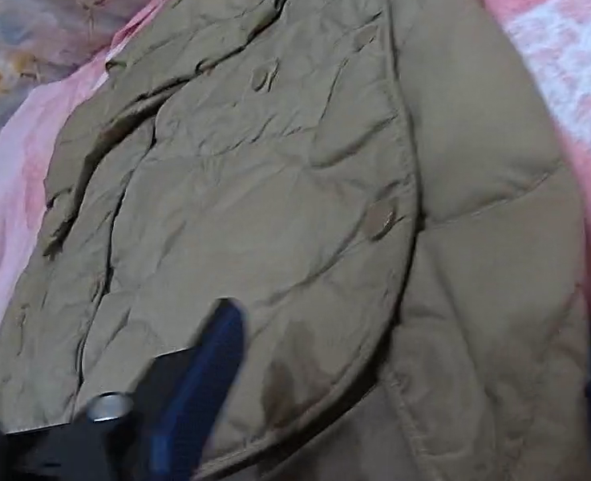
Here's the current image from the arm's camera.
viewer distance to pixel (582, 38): 13 cm.
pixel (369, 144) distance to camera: 18 cm.
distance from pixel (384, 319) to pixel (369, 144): 7 cm.
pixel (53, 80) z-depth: 85 cm.
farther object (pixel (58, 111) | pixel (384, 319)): Pixel (58, 111).
